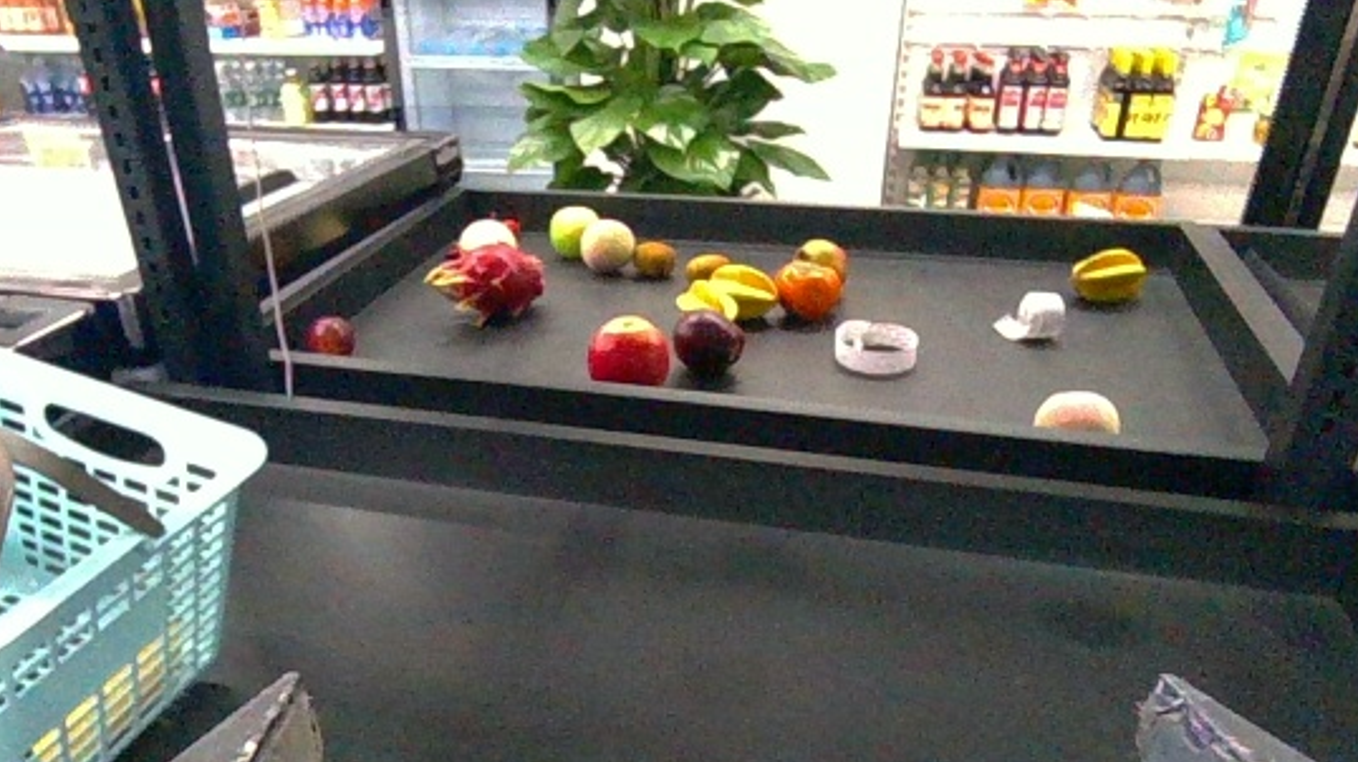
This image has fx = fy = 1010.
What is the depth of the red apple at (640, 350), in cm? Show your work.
Physical span ≈ 9.2 cm
Opposite edges: (589, 350), (670, 350)
Span in the image = 670 - 589 = 81 px
Distance from the camera = focal length × physical span / span in the image = 1010 × 9.2 / 81 = 114.7 cm
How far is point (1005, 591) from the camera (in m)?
0.841
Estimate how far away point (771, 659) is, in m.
0.772
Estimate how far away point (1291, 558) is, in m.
0.814
